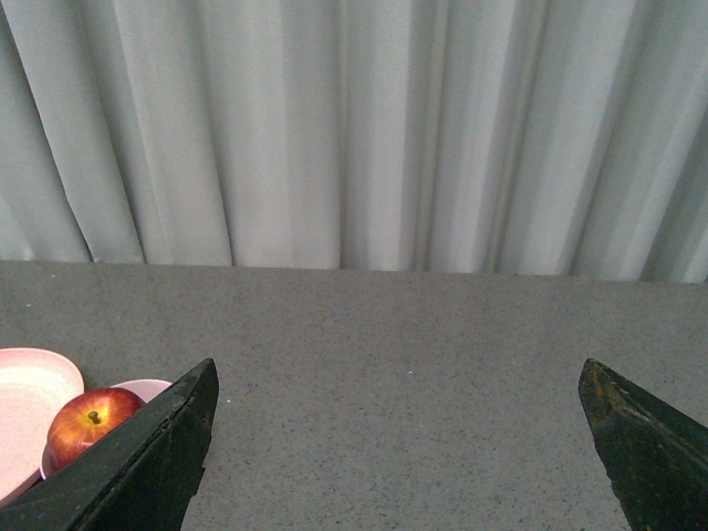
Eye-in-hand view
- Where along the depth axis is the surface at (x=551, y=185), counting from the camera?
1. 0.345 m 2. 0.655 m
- 2
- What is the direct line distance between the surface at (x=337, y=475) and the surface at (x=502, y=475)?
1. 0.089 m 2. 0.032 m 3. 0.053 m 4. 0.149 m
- 4
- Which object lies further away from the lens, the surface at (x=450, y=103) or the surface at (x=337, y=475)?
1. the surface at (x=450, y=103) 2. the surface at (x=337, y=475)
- 1
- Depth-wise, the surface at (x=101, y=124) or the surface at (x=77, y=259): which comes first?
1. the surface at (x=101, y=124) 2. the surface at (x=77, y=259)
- 1
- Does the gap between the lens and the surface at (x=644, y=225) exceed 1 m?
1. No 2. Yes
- 1
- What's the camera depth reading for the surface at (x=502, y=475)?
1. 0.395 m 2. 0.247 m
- 1
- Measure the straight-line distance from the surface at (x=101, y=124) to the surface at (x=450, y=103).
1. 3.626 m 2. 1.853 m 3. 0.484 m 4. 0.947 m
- 3
